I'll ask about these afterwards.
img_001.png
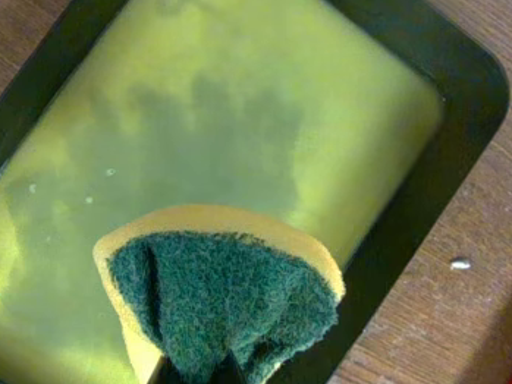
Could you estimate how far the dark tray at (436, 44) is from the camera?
24.6 centimetres
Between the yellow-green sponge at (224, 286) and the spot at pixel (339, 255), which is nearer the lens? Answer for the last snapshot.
the yellow-green sponge at (224, 286)
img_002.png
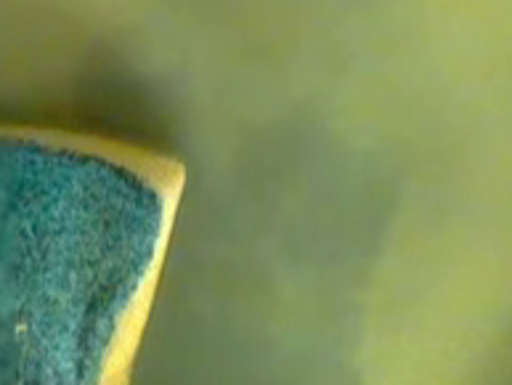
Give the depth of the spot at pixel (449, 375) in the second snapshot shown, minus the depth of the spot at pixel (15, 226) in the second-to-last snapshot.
-6.0 centimetres
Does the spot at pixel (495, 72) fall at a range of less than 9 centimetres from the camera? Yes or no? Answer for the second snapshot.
no
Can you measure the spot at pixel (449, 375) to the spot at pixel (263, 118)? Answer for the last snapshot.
5.9 centimetres
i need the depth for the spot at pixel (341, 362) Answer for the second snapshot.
15.6 centimetres
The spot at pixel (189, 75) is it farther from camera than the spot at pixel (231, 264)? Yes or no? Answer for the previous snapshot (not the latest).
yes
